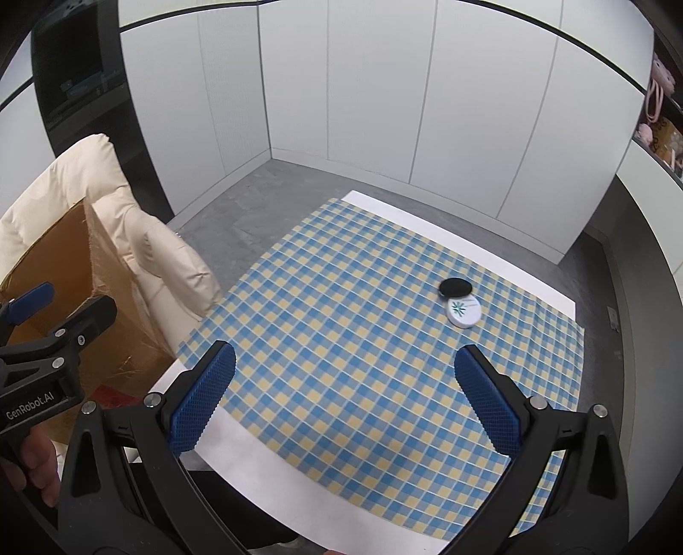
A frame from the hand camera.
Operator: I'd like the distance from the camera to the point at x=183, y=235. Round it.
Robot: Roughly 44 inches.
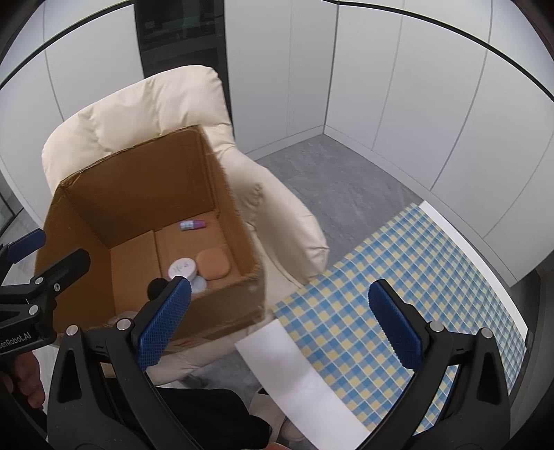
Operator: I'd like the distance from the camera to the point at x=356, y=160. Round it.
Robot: Roughly 52 inches.
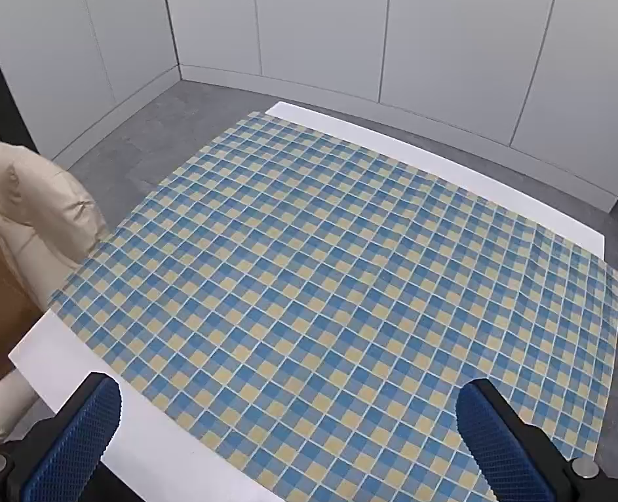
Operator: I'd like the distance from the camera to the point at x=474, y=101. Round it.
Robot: Roughly 45 inches.
